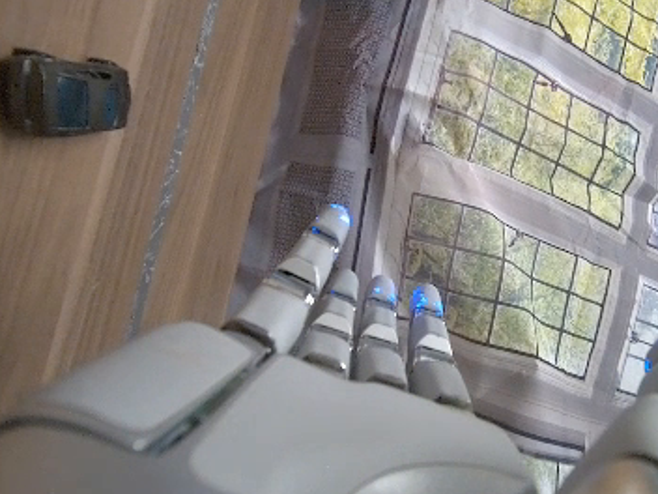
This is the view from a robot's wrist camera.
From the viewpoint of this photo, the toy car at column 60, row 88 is 8 inches away.
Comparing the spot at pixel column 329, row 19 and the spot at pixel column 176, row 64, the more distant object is the spot at pixel column 329, row 19.
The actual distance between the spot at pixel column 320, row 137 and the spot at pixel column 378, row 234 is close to 6 inches.
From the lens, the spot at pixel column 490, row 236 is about 21 inches away.
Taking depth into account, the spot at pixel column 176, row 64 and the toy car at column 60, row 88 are 6 inches apart.
